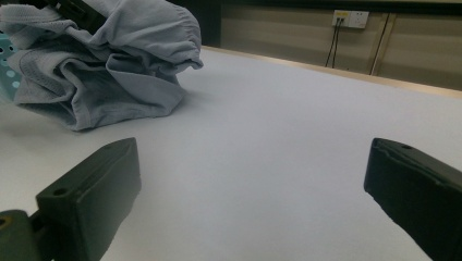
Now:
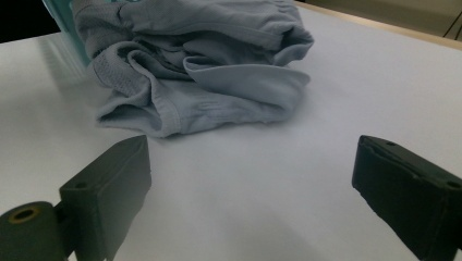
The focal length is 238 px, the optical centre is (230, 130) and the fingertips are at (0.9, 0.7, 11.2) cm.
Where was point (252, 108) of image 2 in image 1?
[143, 109]
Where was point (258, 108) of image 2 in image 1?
[148, 108]
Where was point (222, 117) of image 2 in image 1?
[122, 116]
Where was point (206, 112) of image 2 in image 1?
[109, 113]
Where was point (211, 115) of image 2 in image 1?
[113, 115]
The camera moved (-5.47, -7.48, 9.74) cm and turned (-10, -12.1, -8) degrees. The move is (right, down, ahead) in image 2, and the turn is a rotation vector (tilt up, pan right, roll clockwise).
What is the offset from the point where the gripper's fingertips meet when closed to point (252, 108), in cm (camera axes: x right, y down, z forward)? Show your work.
In image 1: (143, 109)
Lens distortion: small
Without the rotation = (143, 109) rotated by (10, 12.1, 8) degrees = (201, 60)
Disparity in x = 201 - 252 = -51 px
Pixels from centre = 201 - 230 = -29 px
Depth = (focal length * move right - pixels from centre * move ahead) / disparity = (238 * (-5.47) - (-29) * 9.74) / (-51) = (-1301.86 - (-282.46)) / (-51) = -1019.4 / (-51) = 20.0 cm
Right of the camera = (x - centre x) * depth / focal length = (252 - 230) * 20.0 / 238 = 1.8 cm
Down from the camera = (y - centre y) * depth / focal length = (108 - 130) * 20.0 / 238 = -1.8 cm
Offset = (right, down, depth) - fingertips = (1.8, -1.8, 20.0) - (0.9, 0.7, 11.2) = (0.9, -2.5, 8.8) cm
If I closed now, would that point be between the fingertips? no
